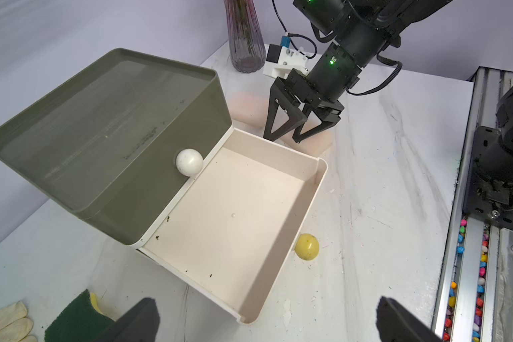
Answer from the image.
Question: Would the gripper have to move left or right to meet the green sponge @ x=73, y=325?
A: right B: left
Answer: B

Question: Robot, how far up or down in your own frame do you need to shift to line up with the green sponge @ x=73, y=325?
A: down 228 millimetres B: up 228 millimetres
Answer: A

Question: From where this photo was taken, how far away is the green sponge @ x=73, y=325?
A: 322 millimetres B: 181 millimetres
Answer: A

